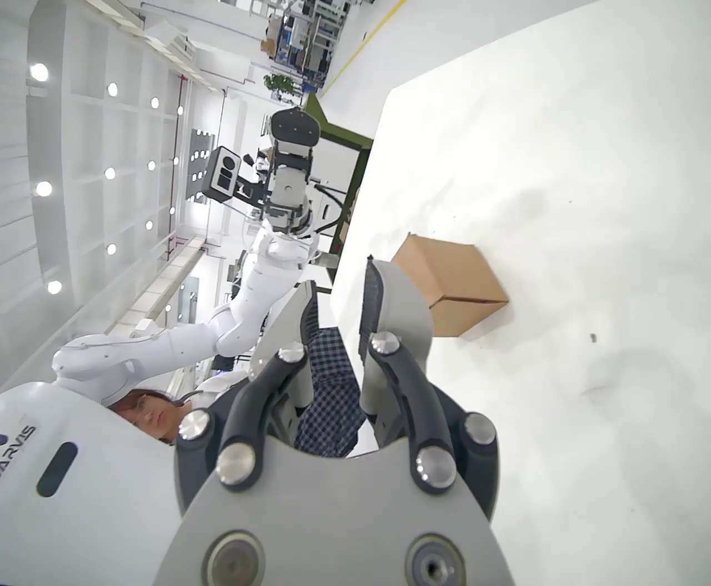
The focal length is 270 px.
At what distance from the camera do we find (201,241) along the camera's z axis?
6160 mm

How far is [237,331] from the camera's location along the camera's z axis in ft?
1.786

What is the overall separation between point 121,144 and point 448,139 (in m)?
6.066

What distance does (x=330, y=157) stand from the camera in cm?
122.7

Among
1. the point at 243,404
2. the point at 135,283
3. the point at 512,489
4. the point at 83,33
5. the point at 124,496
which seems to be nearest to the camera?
the point at 243,404

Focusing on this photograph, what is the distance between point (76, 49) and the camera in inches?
120.47

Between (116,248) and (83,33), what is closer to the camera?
(83,33)

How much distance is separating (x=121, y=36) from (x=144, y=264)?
157.20 inches

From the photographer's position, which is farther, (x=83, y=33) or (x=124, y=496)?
(x=83, y=33)

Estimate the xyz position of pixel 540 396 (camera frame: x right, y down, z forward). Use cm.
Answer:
(16.3, 9.8, 20.8)

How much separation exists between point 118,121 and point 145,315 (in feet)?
11.391

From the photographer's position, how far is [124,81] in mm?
4024

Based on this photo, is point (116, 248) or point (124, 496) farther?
point (116, 248)

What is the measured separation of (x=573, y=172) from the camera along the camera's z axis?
207 mm

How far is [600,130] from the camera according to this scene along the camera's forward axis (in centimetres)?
18.8

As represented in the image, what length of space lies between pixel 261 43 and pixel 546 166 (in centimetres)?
557.9

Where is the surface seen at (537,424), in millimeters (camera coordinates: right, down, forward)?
(160, 121, 206)

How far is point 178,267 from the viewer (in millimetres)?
5800

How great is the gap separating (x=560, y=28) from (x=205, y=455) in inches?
16.18

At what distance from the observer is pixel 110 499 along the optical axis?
0.990ft

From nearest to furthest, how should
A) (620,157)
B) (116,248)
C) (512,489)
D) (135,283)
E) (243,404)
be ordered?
1. (243,404)
2. (620,157)
3. (512,489)
4. (116,248)
5. (135,283)

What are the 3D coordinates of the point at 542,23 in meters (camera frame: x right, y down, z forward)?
(0.208, -0.269, 0.243)

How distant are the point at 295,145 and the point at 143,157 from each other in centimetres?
647.6
